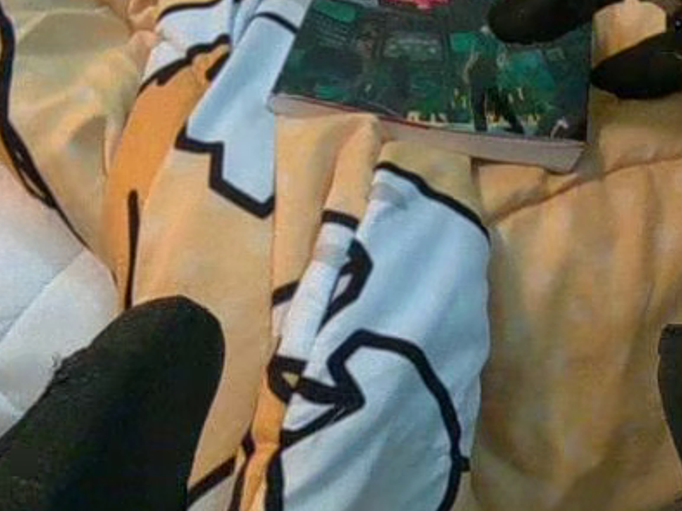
<question>What's the camera's distance to the spot at column 466, row 108?</question>
<answer>12.5 inches</answer>
<question>If you stretched a string from the spot at column 450, row 241 straight to the spot at column 466, row 108, how long would it be?</question>
<answer>2.8 inches</answer>
<question>Based on this photo, what's the distance between the spot at column 563, row 284 and the spot at column 175, row 52?</question>
<answer>8.3 inches</answer>
<question>how far away is the spot at column 302, row 466 from the camera in this shot</question>
<answer>9.8 inches</answer>
<question>Which lies at the greater depth: the spot at column 175, row 52 or the spot at column 412, row 480?</question>
<answer>the spot at column 175, row 52</answer>
<question>Of the spot at column 450, row 241 and the spot at column 28, row 212, is the latter farther from the camera?</question>
<answer>yep</answer>
